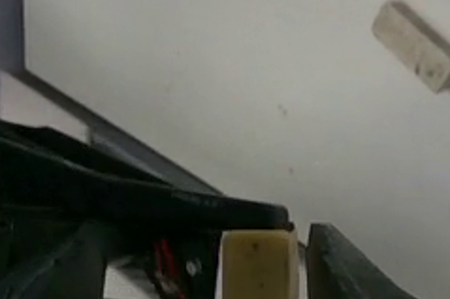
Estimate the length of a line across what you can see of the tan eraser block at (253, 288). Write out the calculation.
Real size: about 1.5 cm
Edge pixels: (223, 288), (299, 290)
Size in pixels = sqrt((299 - 223)^2 + (290 - 288)^2) = 76 px
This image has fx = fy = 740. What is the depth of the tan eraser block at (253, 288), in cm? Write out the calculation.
Distance = focal length * real size / size in pixels = 740 * 1.5 / 76 = 14.6 cm
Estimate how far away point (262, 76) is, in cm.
49.6
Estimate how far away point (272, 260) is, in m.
0.145
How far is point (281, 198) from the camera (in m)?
0.503
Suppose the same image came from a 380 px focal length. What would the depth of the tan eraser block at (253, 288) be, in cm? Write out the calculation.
Distance = focal length * real size / size in pixels = 380 * 1.5 / 76 = 7.5 cm
